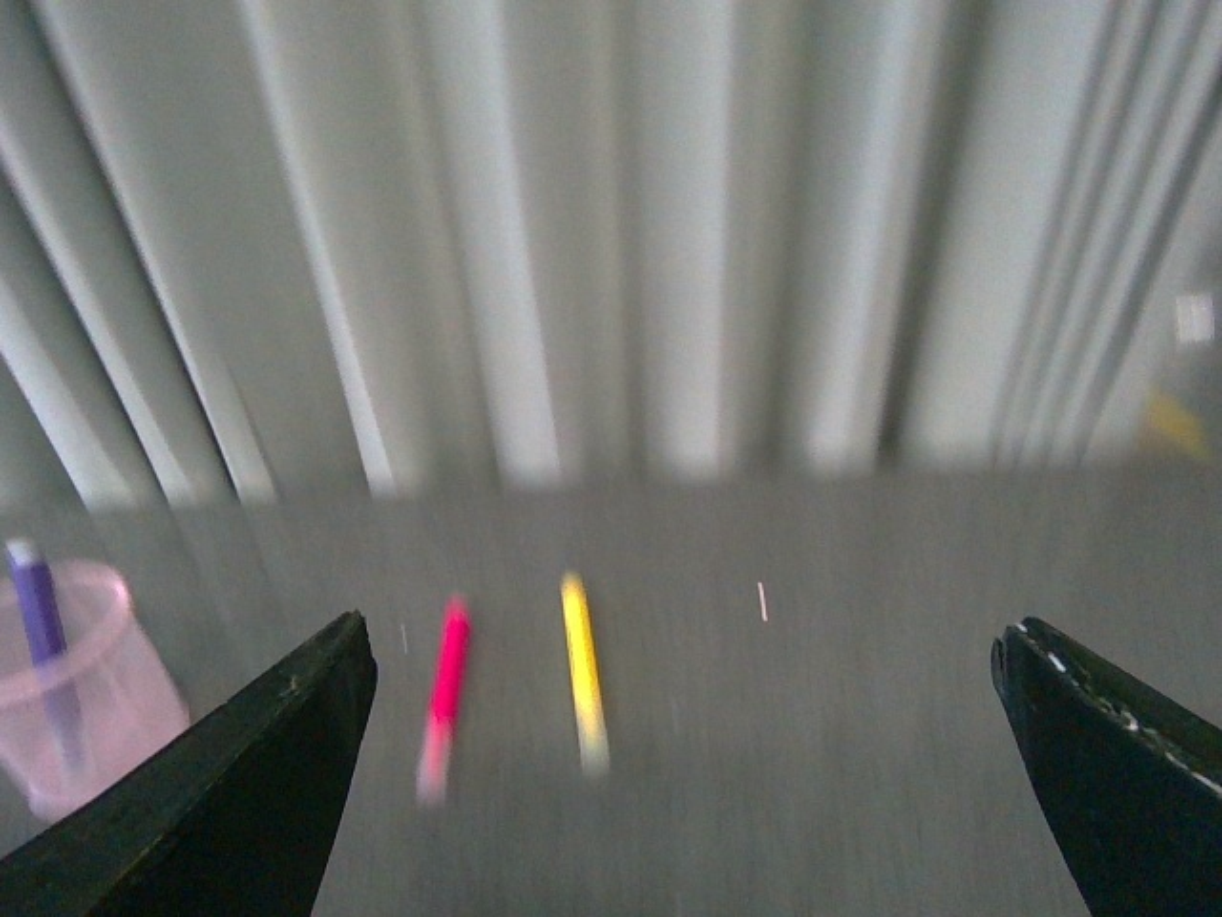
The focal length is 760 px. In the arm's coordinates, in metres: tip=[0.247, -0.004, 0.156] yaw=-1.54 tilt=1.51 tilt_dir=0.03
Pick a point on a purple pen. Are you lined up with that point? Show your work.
Purple pen: pixel (31, 574)
Spot straight below the gripper: below the image
Error right in the image ≈ -0.308 m
Error up in the image ≈ 0.211 m
Image right, in the arm's axes = (cos(yaw), sin(yaw)) = (cos(-1.54), sin(-1.54)) = (0.031, -1.000)
Image up, in the arm's axes = (-sin(yaw), cos(yaw)) = (1.000, 0.031)
Move = error right * image right + error up * image up = -0.308 * (0.031, -1.000) + 0.211 * (1.000, 0.031) = (0.201, 0.315) m
Target = tip + move = (0.247, -0.004) + (0.201, 0.315) = (0.448, 0.311) m
Length of the move = sqrt(0.201^2 + 0.315^2) = 0.374 m
Lined up (within 0.02 m)? 0.374 >= 0.02, so no
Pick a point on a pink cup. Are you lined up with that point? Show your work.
Pink cup: pixel (134, 711)
Spot straight below the gripper: below the image
Error right in the image ≈ -0.280 m
Error up in the image ≈ 0.193 m
Image right, in the arm's axes = (cos(yaw), sin(yaw)) = (cos(-1.54), sin(-1.54)) = (0.031, -1.000)
Image up, in the arm's axes = (-sin(yaw), cos(yaw)) = (1.000, 0.031)
Move = error right * image right + error up * image up = -0.280 * (0.031, -1.000) + 0.193 * (1.000, 0.031) = (0.184, 0.286) m
Target = tip + move = (0.247, -0.004) + (0.184, 0.286) = (0.431, 0.282) m
Length of the move = sqrt(0.184^2 + 0.286^2) = 0.340 m
Lined up (within 0.02 m)? 0.340 >= 0.02, so no
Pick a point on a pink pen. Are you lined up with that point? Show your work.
Pink pen: pixel (455, 631)
Spot straight below the gripper: below the image
Error right in the image ≈ -0.124 m
Error up in the image ≈ 0.268 m
Image right, in the arm's axes = (cos(yaw), sin(yaw)) = (cos(-1.54), sin(-1.54)) = (0.031, -1.000)
Image up, in the arm's axes = (-sin(yaw), cos(yaw)) = (1.000, 0.031)
Move = error right * image right + error up * image up = -0.124 * (0.031, -1.000) + 0.268 * (1.000, 0.031) = (0.264, 0.132) m
Target = tip + move = (0.247, -0.004) + (0.264, 0.132) = (0.511, 0.128) m
Length of the move = sqrt(0.264^2 + 0.132^2) = 0.295 m
Lined up (within 0.02 m)? 0.295 >= 0.02, so no
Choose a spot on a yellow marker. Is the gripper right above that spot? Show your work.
Yellow marker: pixel (583, 667)
Spot straight below the gripper: below the image
Error right in the image ≈ -0.043 m
Error up in the image ≈ 0.234 m
Image right, in the arm's axes = (cos(yaw), sin(yaw)) = (cos(-1.54), sin(-1.54)) = (0.031, -1.000)
Image up, in the arm's axes = (-sin(yaw), cos(yaw)) = (1.000, 0.031)
Move = error right * image right + error up * image up = -0.043 * (0.031, -1.000) + 0.234 * (1.000, 0.031) = (0.233, 0.050) m
Target = tip + move = (0.247, -0.004) + (0.233, 0.050) = (0.480, 0.046) m
Length of the move = sqrt(0.233^2 + 0.050^2) = 0.238 m
Lined up (within 0.02 m)? 0.238 >= 0.02, so no
